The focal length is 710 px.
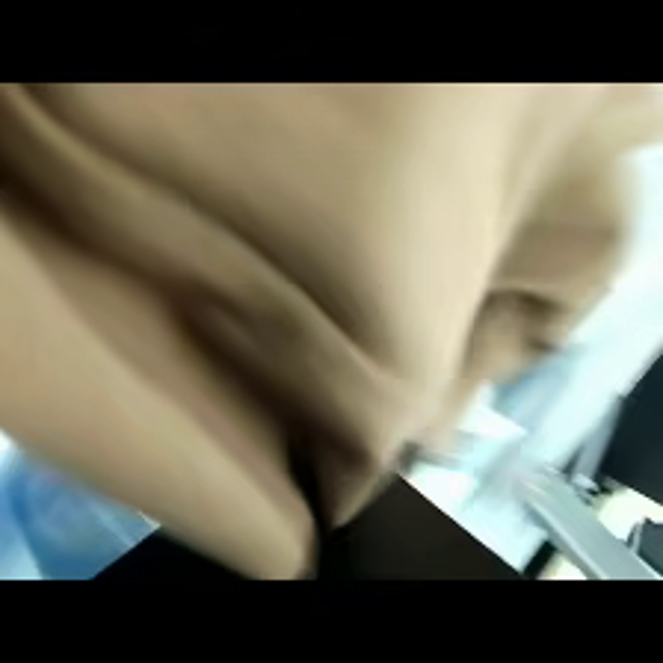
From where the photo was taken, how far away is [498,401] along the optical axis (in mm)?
406

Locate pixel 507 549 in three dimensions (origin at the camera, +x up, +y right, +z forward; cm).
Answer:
(-15.6, 15.0, 53.8)

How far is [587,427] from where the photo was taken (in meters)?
0.53

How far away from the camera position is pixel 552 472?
19.13 inches

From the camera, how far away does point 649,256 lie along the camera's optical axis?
0.49 metres

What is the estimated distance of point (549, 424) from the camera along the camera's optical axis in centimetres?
50.0

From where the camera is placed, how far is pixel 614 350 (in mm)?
542

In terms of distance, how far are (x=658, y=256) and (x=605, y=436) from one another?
0.17m

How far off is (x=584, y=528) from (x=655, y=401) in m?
0.16

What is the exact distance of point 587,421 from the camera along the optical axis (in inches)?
20.62

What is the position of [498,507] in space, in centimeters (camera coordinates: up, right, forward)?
(-11.0, 12.7, 47.4)

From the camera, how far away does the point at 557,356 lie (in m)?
0.44

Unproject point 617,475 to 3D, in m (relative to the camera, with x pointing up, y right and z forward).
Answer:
(-0.115, 0.269, 0.619)

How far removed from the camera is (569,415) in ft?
1.69
